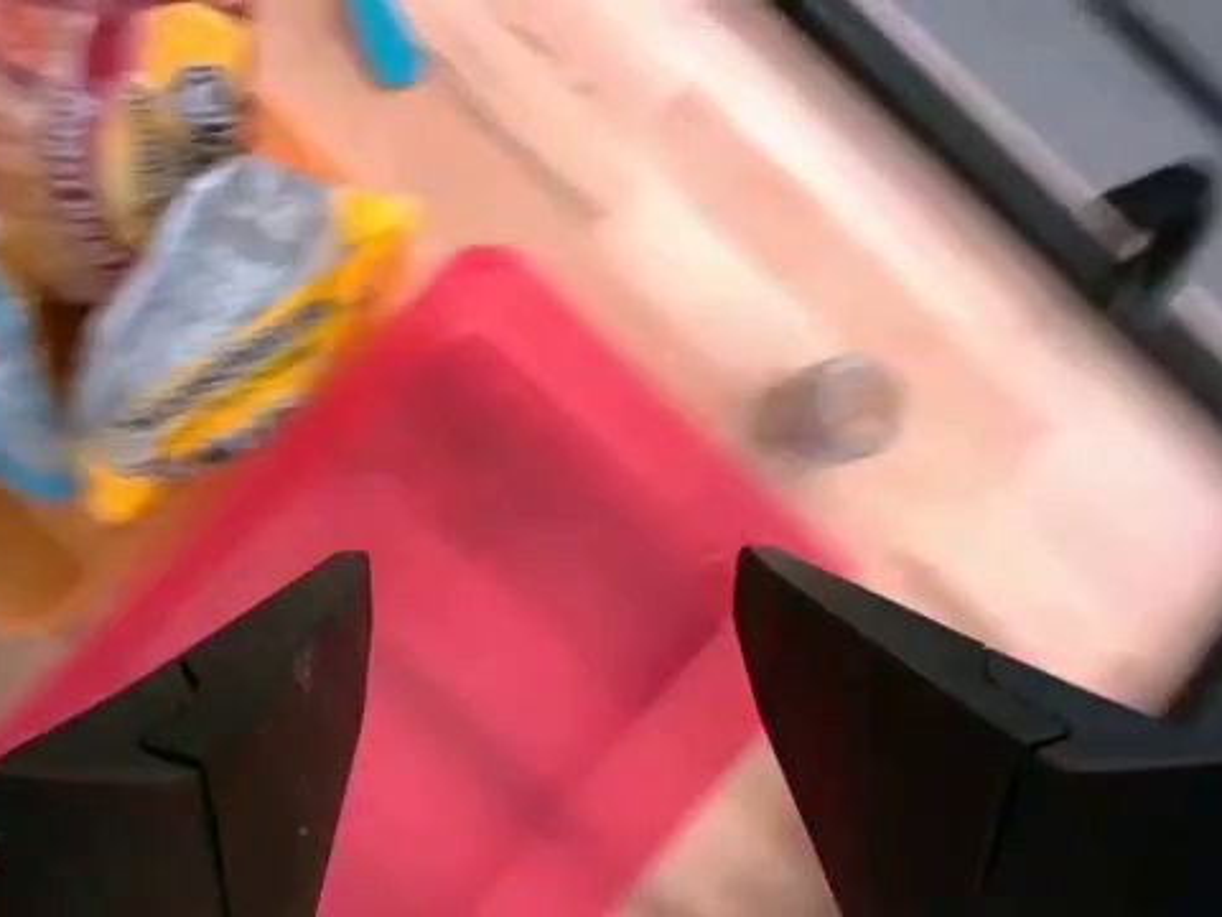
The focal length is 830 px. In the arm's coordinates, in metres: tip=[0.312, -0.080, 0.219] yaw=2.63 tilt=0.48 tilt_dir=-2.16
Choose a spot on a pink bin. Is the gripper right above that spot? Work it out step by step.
Pink bin: at (525, 564)
Going straight down, the gripper lands at: (495, 573)
Error right in the image ≈ 0.013 m
Error up in the image ≈ 0.004 m
Image right, in the arm's axes = (cos(yaw), sin(yaw)) = (cos(2.63), sin(2.63)) = (-0.872, 0.490)
Image up, in the arm's axes = (-sin(yaw), cos(yaw)) = (-0.490, -0.872)
Move = error right × image right + error up × image up = 0.013 × (-0.872, 0.490) + 0.004 × (-0.490, -0.872) = (-0.013, 0.003) m
Goal = tip + move = (0.312, -0.080) + (-0.013, 0.003) = (0.299, -0.077) m
Length of the move = √((-0.013)² + 0.003²) = 0.013 m
Lined up (within 0.02 m)? 0.013 < 0.02, so yes
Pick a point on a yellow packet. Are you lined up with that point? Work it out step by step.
Yellow packet: at (230, 319)
Going straight down, the gripper lands at: (495, 573)
Error right in the image ≈ -0.088 m
Error up in the image ≈ 0.079 m
Image right, in the arm's axes = (cos(yaw), sin(yaw)) = (cos(2.63), sin(2.63)) = (-0.872, 0.490)
Image up, in the arm's axes = (-sin(yaw), cos(yaw)) = (-0.490, -0.872)
Move = error right × image right + error up × image up = -0.088 × (-0.872, 0.490) + 0.079 × (-0.490, -0.872) = (0.038, -0.112) m
Goal = tip + move = (0.312, -0.080) + (0.038, -0.112) = (0.350, -0.192) m
Length of the move = √(0.038² + (-0.112)²) = 0.118 m
Lined up (within 0.02 m)? 0.118 ≥ 0.02, so no
